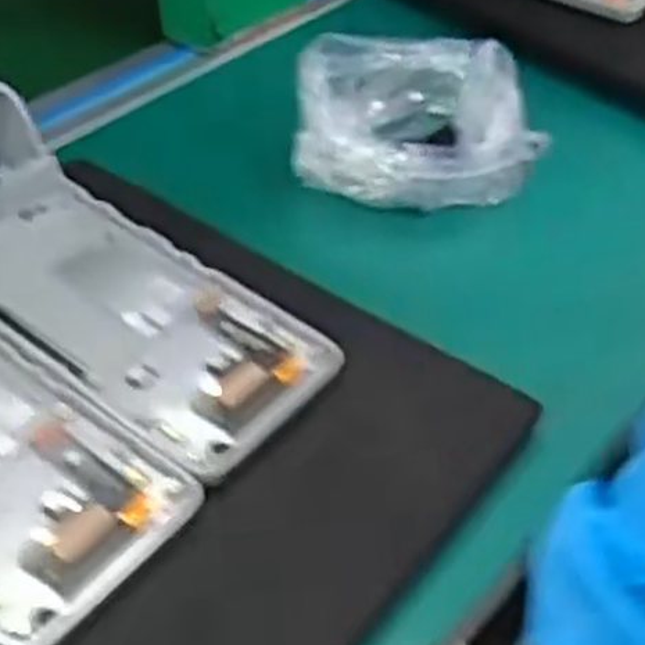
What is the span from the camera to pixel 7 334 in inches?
15.99

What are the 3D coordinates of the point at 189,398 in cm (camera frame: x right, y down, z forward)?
(-4.8, 2.7, 39.3)

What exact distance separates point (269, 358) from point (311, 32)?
30.7 centimetres

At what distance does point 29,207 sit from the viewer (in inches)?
18.31

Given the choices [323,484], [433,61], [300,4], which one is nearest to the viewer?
[323,484]

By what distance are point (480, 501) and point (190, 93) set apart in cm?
29.8

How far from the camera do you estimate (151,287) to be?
1.435ft

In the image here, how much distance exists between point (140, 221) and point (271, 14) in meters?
0.224

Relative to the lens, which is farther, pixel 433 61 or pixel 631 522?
pixel 433 61

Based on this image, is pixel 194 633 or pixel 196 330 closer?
pixel 194 633

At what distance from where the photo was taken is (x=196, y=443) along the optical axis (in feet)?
1.243

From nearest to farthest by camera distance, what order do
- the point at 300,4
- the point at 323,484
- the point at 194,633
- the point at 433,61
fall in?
1. the point at 194,633
2. the point at 323,484
3. the point at 433,61
4. the point at 300,4

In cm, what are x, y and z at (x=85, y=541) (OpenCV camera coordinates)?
(-7.5, 6.9, 34.6)

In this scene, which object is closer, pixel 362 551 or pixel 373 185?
pixel 362 551

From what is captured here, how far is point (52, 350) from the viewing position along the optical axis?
402 millimetres

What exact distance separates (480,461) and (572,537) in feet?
0.139

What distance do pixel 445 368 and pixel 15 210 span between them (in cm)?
19.4

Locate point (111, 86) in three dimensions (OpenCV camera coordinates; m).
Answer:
(-0.113, -0.126, 0.574)

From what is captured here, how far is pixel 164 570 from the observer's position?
1.130 ft

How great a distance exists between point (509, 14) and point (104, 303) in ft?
1.146

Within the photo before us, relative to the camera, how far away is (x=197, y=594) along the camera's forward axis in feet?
1.124

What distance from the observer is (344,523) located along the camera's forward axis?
1.229 feet

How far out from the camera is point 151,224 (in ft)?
1.520
